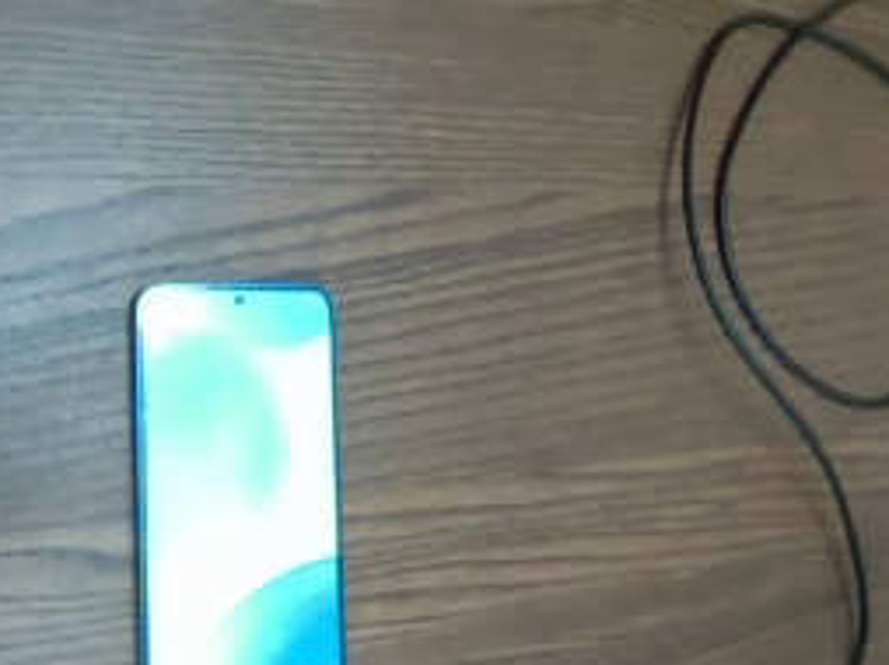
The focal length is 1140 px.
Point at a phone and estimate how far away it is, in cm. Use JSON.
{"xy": [243, 614], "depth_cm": 40.4}
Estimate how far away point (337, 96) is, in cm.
45.4
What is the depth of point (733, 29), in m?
0.56
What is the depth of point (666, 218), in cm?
52.7
